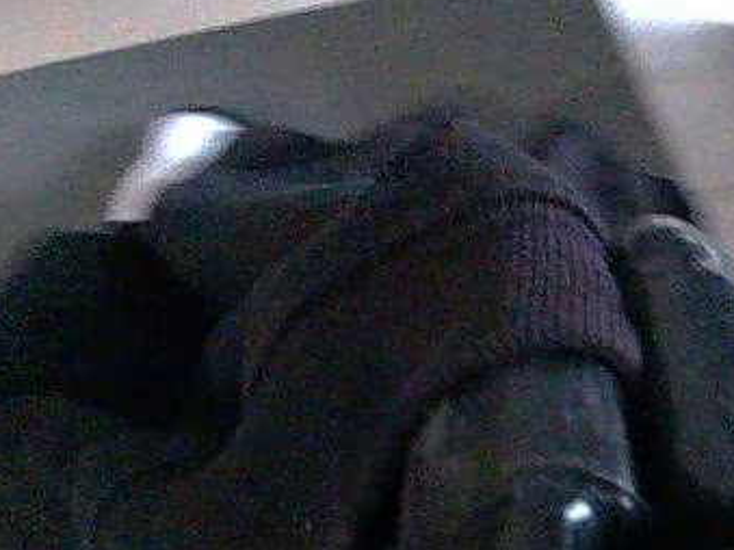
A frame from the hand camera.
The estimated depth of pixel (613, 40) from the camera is 19.5 inches.
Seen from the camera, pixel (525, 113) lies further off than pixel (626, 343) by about 15.7 inches.
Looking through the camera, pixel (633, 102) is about 18.4 inches away.
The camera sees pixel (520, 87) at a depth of 18.6 inches.
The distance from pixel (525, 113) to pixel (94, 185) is 8.7 inches.
